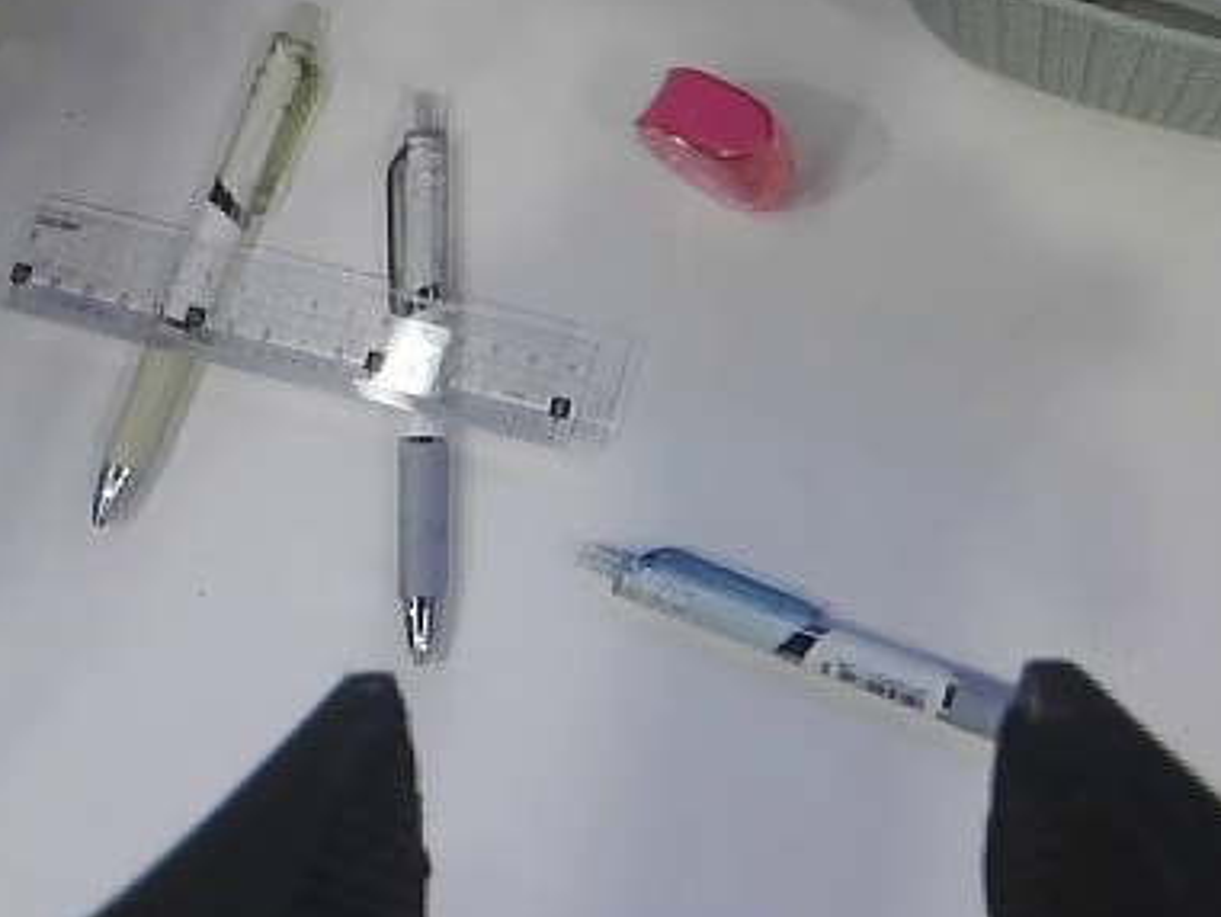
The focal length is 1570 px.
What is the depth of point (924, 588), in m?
0.379
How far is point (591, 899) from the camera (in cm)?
37.2
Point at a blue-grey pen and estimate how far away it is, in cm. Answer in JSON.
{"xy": [677, 585], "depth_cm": 37.8}
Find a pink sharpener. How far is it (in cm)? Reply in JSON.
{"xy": [719, 136], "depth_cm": 37.5}
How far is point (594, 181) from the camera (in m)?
0.414
